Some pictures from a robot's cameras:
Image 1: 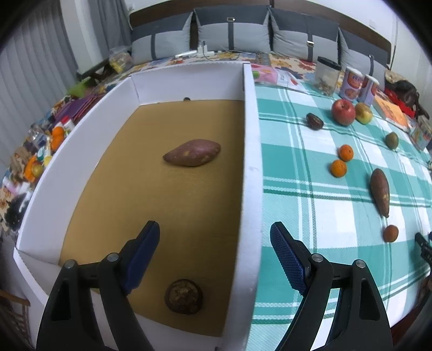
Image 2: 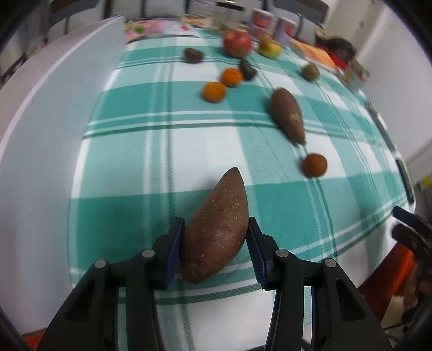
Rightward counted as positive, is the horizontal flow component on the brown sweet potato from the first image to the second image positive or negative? positive
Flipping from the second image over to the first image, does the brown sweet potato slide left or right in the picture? left
